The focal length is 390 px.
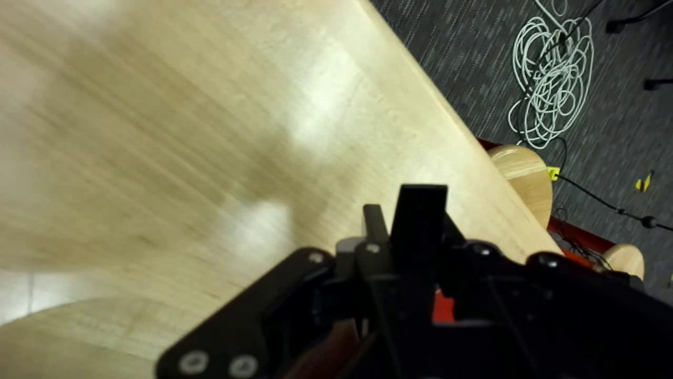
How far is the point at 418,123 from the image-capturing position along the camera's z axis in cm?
20.2

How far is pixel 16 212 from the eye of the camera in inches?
5.13

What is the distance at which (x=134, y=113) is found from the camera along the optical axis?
13.9 centimetres

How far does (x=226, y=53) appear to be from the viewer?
14.8 centimetres

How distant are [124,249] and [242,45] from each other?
3.60 inches

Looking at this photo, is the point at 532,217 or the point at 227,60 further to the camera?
the point at 532,217

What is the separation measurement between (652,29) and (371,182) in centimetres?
281.2

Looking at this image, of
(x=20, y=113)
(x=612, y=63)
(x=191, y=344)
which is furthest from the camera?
(x=612, y=63)

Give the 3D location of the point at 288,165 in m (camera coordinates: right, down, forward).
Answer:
(-0.022, -0.011, 0.173)

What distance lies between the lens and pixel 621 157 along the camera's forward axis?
95.47 inches

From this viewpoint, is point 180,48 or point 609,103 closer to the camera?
point 180,48

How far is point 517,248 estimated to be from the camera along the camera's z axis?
0.275 meters

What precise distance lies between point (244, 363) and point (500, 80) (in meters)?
1.869

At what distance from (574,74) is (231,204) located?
2.268 metres

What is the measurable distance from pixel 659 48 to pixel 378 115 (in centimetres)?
292.2

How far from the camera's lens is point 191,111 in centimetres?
14.8

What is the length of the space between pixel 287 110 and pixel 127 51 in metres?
0.062

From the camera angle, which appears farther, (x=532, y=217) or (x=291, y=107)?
(x=532, y=217)

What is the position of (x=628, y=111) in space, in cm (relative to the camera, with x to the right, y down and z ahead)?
(174.1, -46.7, 231.0)

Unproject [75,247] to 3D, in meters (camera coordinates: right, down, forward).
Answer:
(-0.096, 0.021, 0.142)

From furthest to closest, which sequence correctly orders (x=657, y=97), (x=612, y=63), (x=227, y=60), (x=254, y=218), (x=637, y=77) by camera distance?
1. (x=657, y=97)
2. (x=637, y=77)
3. (x=612, y=63)
4. (x=254, y=218)
5. (x=227, y=60)

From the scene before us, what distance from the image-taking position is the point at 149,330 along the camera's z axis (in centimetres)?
16.3

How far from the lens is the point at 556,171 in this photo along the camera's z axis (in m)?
2.124
